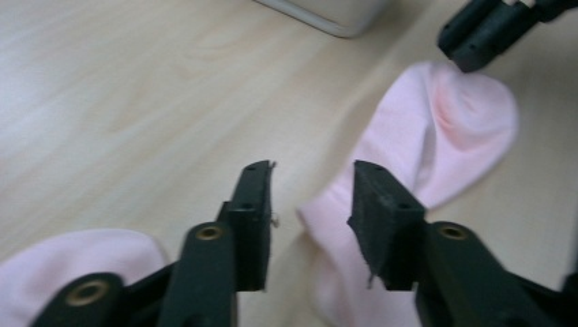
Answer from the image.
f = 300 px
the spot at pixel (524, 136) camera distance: 19.4 cm
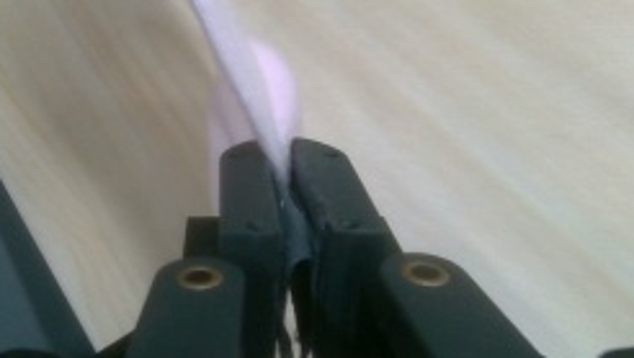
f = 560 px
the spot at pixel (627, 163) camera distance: 15.6 cm
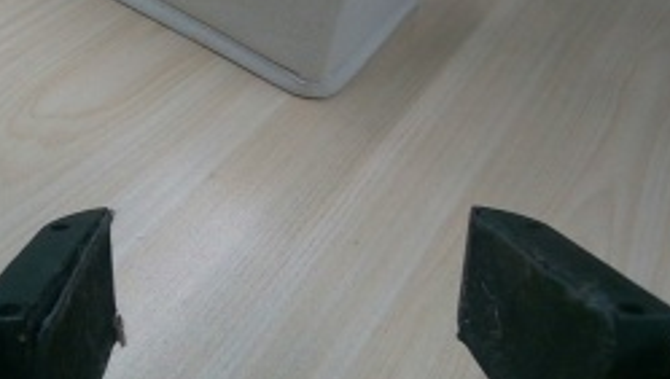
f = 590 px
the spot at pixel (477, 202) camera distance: 23.9 cm
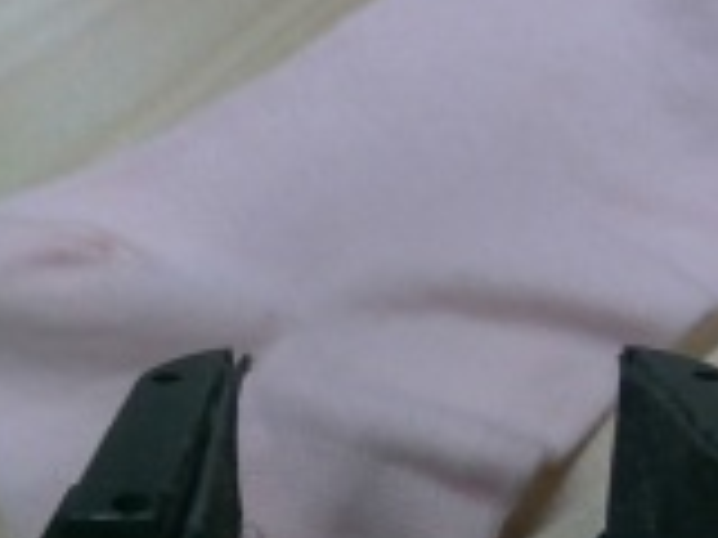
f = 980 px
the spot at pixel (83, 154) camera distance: 16.6 cm
